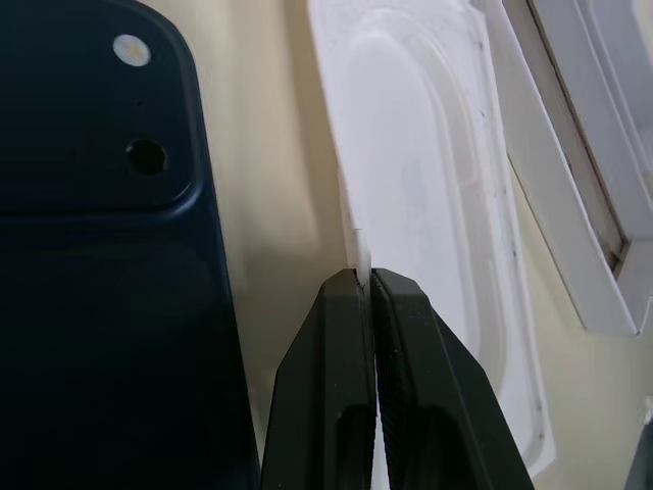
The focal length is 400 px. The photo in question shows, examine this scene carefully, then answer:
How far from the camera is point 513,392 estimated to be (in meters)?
0.149

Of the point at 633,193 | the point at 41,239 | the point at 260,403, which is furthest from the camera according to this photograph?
the point at 633,193

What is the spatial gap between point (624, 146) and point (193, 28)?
0.239 meters

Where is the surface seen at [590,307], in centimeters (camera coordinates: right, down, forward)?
(13.5, 3.1, 20.4)

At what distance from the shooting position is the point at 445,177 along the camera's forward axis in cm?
14.2

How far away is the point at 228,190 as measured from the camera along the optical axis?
9.6 cm

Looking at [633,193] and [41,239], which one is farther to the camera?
[633,193]

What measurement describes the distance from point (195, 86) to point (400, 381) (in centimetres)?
7.2

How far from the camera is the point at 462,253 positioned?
0.143m

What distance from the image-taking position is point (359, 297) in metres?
0.079

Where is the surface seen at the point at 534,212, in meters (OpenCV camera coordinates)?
(0.098, -0.017, 0.189)

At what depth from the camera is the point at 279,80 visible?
0.111 m

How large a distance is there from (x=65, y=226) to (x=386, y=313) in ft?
0.191

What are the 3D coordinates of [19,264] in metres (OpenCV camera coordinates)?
(-0.050, 0.003, 0.064)

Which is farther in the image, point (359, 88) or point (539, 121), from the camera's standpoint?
point (539, 121)

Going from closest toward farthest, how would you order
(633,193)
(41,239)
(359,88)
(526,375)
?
1. (41,239)
2. (359,88)
3. (526,375)
4. (633,193)

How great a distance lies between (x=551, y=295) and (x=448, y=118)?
4.22 inches

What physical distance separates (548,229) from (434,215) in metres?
0.087

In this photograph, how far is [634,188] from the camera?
0.236m

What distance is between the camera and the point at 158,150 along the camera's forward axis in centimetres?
7.7

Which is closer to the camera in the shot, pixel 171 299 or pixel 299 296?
pixel 171 299

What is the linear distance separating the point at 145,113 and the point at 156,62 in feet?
0.039

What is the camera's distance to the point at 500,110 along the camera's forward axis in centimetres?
17.3
